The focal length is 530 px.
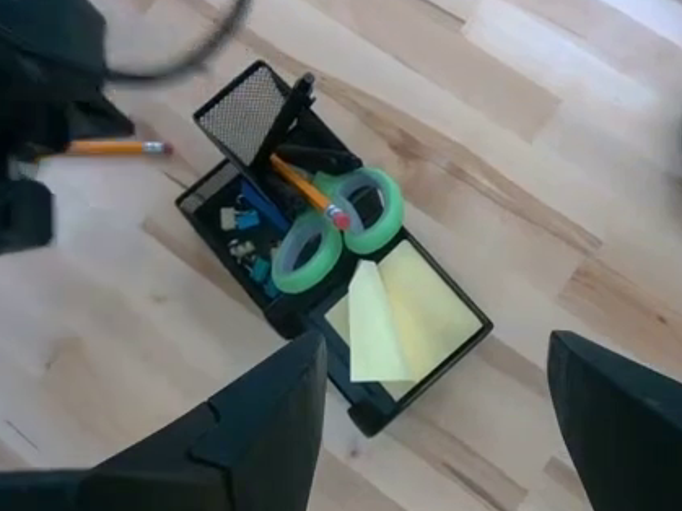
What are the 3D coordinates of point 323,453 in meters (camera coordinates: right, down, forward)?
(-0.011, 0.136, 0.365)

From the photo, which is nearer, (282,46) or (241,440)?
(241,440)

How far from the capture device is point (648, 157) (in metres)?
0.367

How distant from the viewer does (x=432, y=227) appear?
382 millimetres

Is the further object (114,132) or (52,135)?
(114,132)

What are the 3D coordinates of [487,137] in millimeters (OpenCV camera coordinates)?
(110, -88, 388)

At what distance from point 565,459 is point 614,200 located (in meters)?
0.185

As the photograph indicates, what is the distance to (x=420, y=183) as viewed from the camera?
1.278 feet

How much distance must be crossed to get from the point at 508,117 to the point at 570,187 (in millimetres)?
70

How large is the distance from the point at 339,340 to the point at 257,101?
16.3cm

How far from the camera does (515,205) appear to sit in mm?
376

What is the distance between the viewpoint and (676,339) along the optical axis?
1.123ft

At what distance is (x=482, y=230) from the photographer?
0.377 meters

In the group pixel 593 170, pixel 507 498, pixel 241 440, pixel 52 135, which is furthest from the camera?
pixel 593 170

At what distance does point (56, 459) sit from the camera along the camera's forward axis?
395mm

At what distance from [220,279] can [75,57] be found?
0.605ft

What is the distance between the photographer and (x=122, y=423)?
1.284 ft

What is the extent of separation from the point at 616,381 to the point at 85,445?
40.3 centimetres

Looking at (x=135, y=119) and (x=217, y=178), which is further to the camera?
(x=135, y=119)

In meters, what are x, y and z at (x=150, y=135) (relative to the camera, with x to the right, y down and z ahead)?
(-0.145, -0.092, 0.428)

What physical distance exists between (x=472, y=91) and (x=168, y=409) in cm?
32.2

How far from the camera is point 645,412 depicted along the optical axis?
2.70 inches

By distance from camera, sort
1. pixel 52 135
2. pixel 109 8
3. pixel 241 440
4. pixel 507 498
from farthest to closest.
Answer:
pixel 109 8, pixel 507 498, pixel 52 135, pixel 241 440
